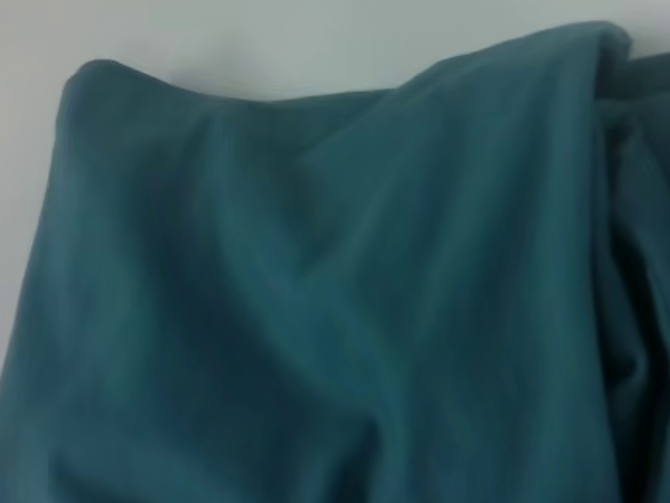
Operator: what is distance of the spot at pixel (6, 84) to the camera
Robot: 0.46m
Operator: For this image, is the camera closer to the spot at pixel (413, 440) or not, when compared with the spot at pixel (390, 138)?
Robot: Yes
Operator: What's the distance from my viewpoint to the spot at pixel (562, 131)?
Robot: 0.24m
